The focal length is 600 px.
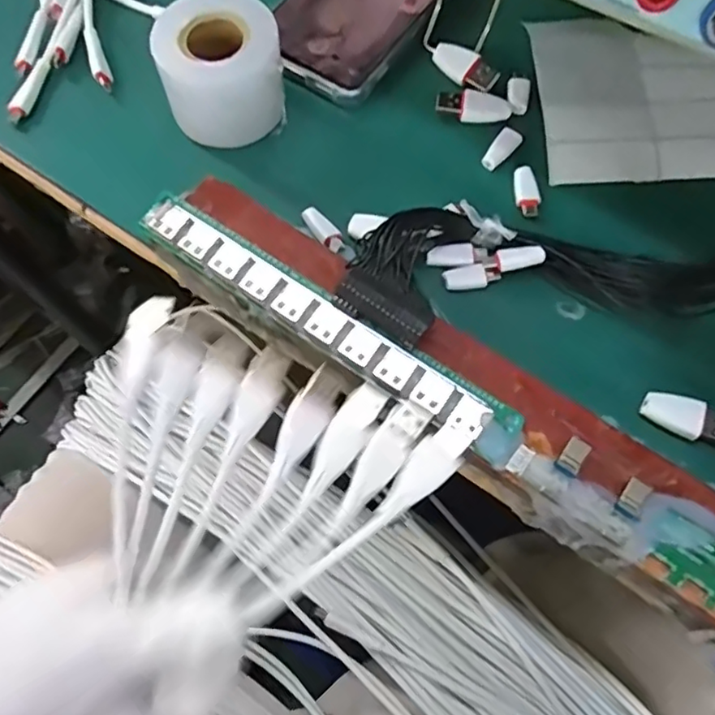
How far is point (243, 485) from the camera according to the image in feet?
0.732

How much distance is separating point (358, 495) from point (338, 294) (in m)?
0.082

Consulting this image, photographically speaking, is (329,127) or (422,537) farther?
(422,537)

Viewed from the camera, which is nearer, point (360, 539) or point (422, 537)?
point (360, 539)

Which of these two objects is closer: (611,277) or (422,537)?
(611,277)

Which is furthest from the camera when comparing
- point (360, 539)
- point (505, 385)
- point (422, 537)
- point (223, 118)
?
point (422, 537)

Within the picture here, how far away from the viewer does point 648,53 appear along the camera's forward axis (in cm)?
32.2

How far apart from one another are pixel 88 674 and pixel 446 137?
27.9cm

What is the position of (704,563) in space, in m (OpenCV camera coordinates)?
(0.122, 0.073, 0.216)

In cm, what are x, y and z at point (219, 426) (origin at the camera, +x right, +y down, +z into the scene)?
(-5.3, 2.7, 22.9)

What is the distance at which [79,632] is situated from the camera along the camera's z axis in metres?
0.188

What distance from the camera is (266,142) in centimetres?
31.0

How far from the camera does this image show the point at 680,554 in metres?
0.218

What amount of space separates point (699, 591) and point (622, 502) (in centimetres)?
3.9

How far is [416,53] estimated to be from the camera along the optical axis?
324 mm

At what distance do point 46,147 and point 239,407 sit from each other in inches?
7.65

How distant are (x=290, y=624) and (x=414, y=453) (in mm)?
207

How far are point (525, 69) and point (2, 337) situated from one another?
1.147 meters

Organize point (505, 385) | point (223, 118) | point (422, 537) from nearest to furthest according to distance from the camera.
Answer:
point (505, 385) < point (223, 118) < point (422, 537)

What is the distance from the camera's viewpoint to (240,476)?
0.223m

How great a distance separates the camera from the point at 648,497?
0.224 metres

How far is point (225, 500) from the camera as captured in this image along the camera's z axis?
22.0 cm

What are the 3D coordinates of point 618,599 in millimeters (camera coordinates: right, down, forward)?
(160, 149, 373)
